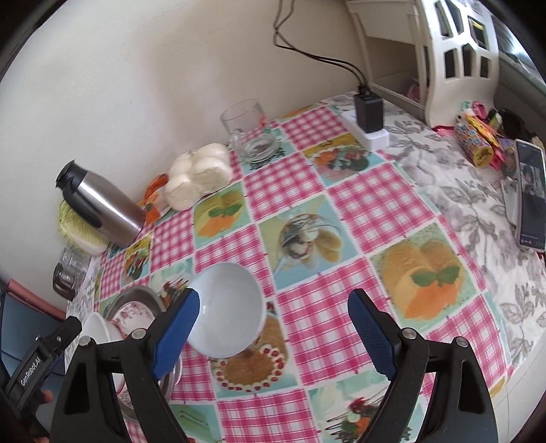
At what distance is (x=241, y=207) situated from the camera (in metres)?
0.361

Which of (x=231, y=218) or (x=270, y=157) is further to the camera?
(x=270, y=157)

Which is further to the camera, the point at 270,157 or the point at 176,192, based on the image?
the point at 270,157

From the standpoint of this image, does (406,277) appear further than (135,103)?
No

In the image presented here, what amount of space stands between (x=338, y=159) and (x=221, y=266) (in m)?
0.261

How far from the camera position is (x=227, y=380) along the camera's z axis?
222mm

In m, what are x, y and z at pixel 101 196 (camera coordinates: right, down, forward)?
(-0.403, -0.091, 0.367)

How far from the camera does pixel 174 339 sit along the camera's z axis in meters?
0.076

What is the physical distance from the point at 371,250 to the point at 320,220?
8.6cm

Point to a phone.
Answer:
(531, 194)

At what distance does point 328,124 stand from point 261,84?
0.716ft

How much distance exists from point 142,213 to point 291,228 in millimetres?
429

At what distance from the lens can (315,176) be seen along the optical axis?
33.5 cm

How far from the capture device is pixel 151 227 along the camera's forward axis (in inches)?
18.00

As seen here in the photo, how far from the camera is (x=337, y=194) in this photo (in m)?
0.305

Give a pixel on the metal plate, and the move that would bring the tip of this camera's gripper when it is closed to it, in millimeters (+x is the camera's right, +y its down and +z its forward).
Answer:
(137, 293), offset (-225, 62, 156)

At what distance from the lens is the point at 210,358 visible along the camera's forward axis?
0.810ft

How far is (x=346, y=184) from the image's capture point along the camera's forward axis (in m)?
0.308

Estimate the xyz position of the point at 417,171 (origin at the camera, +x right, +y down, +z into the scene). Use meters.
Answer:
(0.235, -0.102, 0.268)
